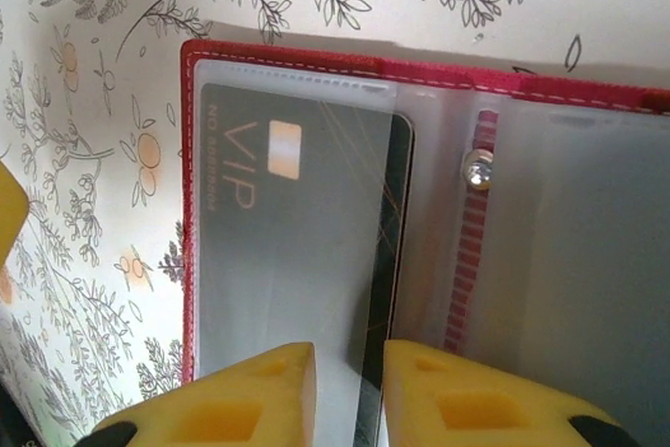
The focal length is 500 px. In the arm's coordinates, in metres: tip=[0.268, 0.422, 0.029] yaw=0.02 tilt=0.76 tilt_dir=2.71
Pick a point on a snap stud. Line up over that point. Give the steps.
Snap stud: at (479, 168)
Where the gripper would land: (371, 350)
Gap right in the picture ~ 0.021 m
Gap up in the picture ~ 0.038 m
Picture right, in the arm's axes = (cos(yaw), sin(yaw)) = (cos(0.02), sin(0.02)) = (1.000, 0.020)
Picture up, in the arm's axes = (-sin(yaw), cos(yaw)) = (-0.020, 1.000)
Move = gap right * picture right + gap up * picture up = 0.021 * (1.000, 0.020) + 0.038 * (-0.020, 1.000) = (0.020, 0.038) m
Goal = tip + move = (0.268, 0.422) + (0.020, 0.038) = (0.288, 0.460) m
Length of the move = sqrt(0.020**2 + 0.038**2) = 0.043 m
Already lined up (within 0.02 m)? 0.043 >= 0.02, so no
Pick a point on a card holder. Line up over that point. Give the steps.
Card holder: at (620, 251)
Where the gripper would land: (371, 350)
Gap right in the picture ~ 0.043 m
Gap up in the picture ~ 0.027 m
Picture right, in the arm's axes = (cos(yaw), sin(yaw)) = (cos(0.02), sin(0.02)) = (1.000, 0.020)
Picture up, in the arm's axes = (-sin(yaw), cos(yaw)) = (-0.020, 1.000)
Move = gap right * picture right + gap up * picture up = 0.043 * (1.000, 0.020) + 0.027 * (-0.020, 1.000) = (0.042, 0.028) m
Goal = tip + move = (0.268, 0.422) + (0.042, 0.028) = (0.310, 0.450) m
Length of the move = sqrt(0.042**2 + 0.028**2) = 0.050 m
Already lined up (within 0.02 m)? 0.050 >= 0.02, so no
